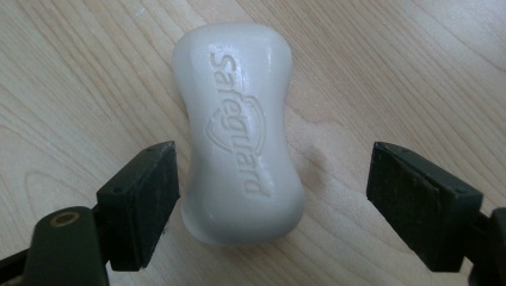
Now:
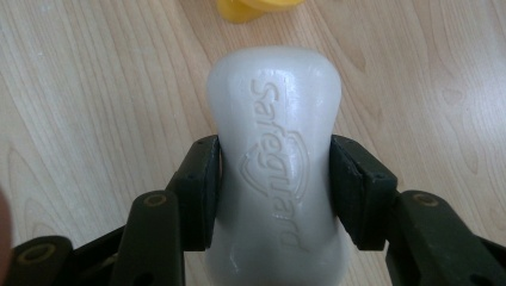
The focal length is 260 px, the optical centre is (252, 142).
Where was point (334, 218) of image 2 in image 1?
on the gripper
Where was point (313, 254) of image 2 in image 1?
moved
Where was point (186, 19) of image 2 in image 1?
out of view
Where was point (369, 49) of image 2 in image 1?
out of view
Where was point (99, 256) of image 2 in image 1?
on the gripper
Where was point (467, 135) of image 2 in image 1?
out of view
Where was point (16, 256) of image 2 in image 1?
on the gripper
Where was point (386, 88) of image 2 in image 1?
out of view
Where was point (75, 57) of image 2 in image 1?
out of view
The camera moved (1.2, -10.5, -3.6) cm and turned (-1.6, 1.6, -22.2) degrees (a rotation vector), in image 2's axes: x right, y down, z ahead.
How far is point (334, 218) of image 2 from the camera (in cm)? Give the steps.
Match in image 1: it moves with the camera, so can't triangulate
Depth ≈ 8.6 cm
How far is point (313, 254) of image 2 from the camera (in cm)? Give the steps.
Match in image 1: it moved, so can't triangulate
Depth ≈ 8.0 cm
